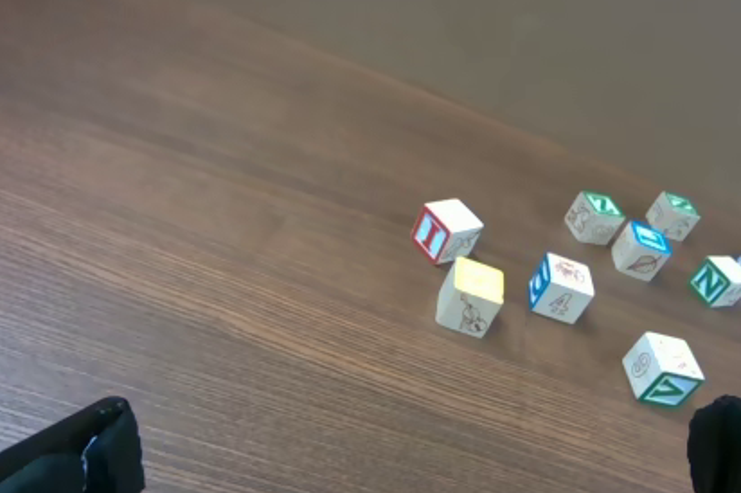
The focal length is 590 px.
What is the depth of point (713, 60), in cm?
55.0
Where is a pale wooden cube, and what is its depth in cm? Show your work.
Position in the image: (470, 299)
Edge pixels: (458, 332), (483, 264)
Apparent size = √((483 - 458)² + (332 - 264)²) = 72 px
Physical size ≈ 4.1 cm
Depth = focal length × physical size / apparent size = 590 × 4.1 / 72 = 33.6 cm
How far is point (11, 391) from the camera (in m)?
0.22
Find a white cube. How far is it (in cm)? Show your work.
Position in the image: (562, 292)
Edge pixels: (532, 279), (590, 298)
Apparent size = √((590 - 532)² + (298 - 279)²) = 61 px
Physical size ≈ 3.8 cm
Depth = focal length × physical size / apparent size = 590 × 3.8 / 61 = 36.8 cm
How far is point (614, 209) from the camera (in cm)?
47.0
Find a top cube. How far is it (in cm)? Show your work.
Position in the image: (446, 231)
Edge pixels: (423, 208), (468, 254)
Apparent size = √((468 - 423)² + (254 - 208)²) = 64 px
Physical size ≈ 4.3 cm
Depth = focal length × physical size / apparent size = 590 × 4.3 / 64 = 39.6 cm
